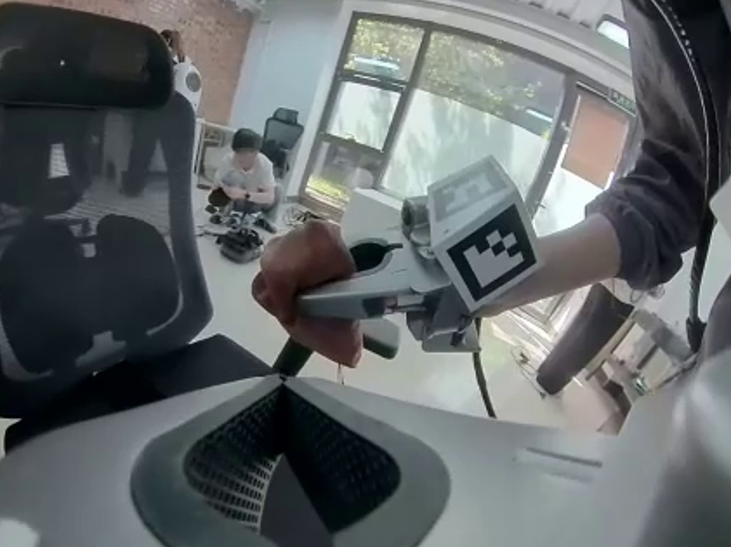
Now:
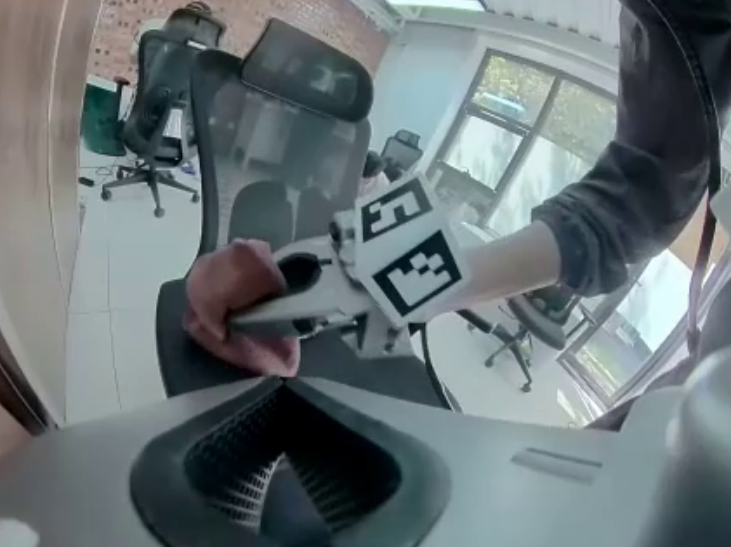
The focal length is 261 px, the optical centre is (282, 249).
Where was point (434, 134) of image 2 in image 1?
[312, 107]
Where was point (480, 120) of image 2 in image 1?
[354, 85]
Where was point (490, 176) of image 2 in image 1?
[375, 137]
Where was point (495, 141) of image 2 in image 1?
[373, 102]
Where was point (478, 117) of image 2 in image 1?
[352, 81]
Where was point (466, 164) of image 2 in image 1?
[349, 130]
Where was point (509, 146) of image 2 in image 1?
[388, 105]
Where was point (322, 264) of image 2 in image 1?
moved
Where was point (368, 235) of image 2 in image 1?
moved
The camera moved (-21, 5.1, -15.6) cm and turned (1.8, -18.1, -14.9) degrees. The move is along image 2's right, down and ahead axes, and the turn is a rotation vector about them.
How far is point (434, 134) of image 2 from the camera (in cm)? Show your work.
In image 1: (312, 107)
Lens distortion: too large to triangulate
Depth by eye ≈ 283.3 cm
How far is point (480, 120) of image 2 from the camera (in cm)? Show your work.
In image 1: (354, 85)
Lens distortion: too large to triangulate
Depth by eye ≈ 259.9 cm
